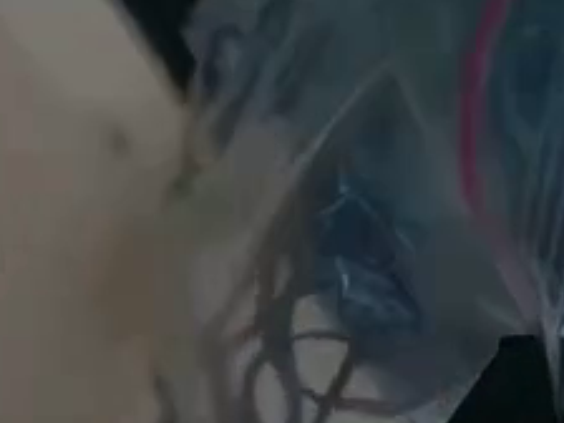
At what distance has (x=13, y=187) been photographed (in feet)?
0.783

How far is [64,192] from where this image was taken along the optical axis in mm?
244

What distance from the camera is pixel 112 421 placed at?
230 mm

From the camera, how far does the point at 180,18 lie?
0.277 m

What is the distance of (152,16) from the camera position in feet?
0.895

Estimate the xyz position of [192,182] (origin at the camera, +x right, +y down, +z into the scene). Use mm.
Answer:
(-25, -9, 261)

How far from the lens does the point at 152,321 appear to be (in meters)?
0.243

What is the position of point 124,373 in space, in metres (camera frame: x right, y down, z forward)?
(-0.041, 0.044, 0.235)

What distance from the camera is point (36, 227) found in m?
0.237

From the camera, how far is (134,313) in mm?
241
